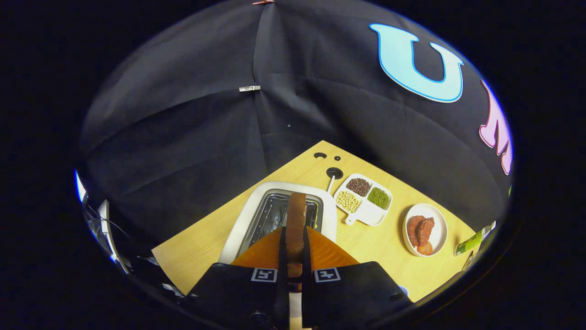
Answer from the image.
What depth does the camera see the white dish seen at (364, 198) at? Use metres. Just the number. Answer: 0.371
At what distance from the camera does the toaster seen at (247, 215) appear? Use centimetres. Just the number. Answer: 17.4
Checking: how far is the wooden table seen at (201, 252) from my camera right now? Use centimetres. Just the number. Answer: 24.7
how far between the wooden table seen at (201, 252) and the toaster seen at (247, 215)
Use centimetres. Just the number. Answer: 23.5
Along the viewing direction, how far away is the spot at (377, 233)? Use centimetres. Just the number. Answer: 30.5
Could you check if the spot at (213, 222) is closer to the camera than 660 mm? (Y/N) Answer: Y
